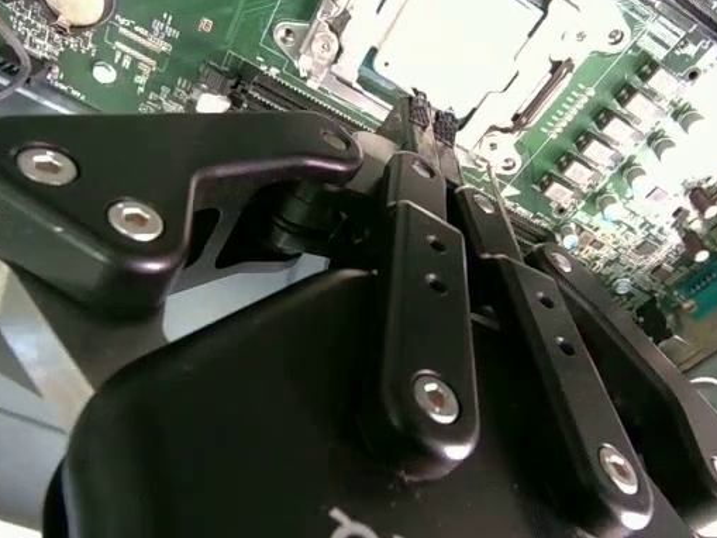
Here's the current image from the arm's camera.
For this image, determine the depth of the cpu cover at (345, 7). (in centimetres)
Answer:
Maybe 17.6 cm.
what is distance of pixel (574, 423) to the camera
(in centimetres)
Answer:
I'd say 7.8 cm.
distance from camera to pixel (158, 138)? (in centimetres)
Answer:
9.3 cm.
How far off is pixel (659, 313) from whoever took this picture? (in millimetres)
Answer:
244 mm, roughly.
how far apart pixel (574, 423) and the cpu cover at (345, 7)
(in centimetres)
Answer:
Around 14.8 cm.
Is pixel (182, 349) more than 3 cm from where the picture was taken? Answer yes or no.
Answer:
Yes.
